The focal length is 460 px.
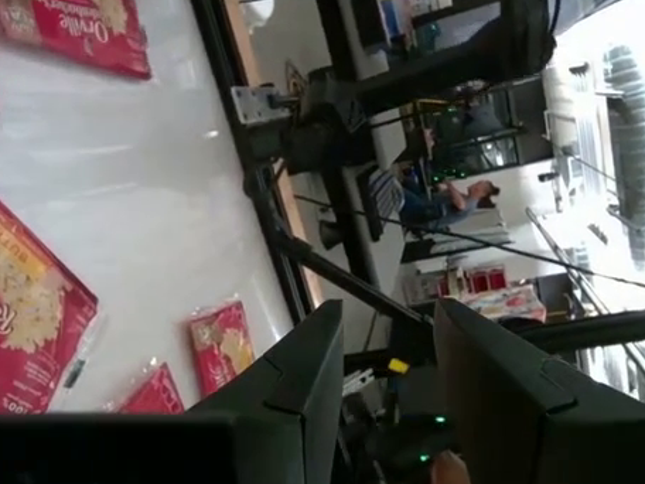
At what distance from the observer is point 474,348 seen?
7.8 cm

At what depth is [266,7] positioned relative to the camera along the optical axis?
149.6cm

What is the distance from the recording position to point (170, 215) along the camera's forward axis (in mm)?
455

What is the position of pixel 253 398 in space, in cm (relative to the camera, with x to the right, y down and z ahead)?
(-0.9, 2.1, 6.2)

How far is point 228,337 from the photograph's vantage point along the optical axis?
488 mm

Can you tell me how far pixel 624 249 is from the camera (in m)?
3.823

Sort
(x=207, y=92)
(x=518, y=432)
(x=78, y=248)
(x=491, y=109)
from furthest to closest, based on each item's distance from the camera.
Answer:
(x=491, y=109)
(x=207, y=92)
(x=78, y=248)
(x=518, y=432)

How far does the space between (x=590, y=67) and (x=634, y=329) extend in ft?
12.803

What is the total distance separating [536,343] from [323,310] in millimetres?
607

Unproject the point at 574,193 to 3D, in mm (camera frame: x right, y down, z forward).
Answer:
(2386, -461, 4188)

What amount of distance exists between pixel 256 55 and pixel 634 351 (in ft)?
13.252

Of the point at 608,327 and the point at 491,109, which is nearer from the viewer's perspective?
the point at 608,327

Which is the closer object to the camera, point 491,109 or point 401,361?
point 401,361

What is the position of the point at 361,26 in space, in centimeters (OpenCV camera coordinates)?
(8.2, -44.9, 94.8)

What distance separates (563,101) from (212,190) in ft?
14.391

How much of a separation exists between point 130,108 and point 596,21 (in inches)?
167.09

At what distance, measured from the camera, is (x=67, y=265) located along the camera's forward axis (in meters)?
0.330

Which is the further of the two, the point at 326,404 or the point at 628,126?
the point at 628,126

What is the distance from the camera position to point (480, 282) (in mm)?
5280

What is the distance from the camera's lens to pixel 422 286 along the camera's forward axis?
219.64 inches

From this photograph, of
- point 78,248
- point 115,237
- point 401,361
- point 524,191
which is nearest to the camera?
point 78,248

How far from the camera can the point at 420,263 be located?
5585mm

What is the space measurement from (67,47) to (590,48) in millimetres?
4276
